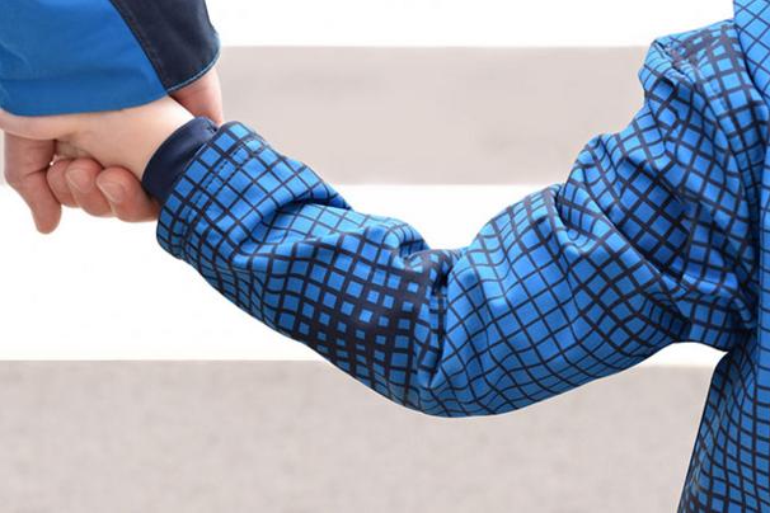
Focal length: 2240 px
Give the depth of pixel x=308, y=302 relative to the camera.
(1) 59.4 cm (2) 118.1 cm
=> (2)
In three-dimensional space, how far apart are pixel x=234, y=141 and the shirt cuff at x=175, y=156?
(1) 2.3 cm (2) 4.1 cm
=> (2)
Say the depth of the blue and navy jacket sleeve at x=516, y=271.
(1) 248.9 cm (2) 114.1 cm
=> (2)
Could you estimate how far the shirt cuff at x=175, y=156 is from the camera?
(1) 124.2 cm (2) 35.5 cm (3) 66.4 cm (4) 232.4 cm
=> (1)
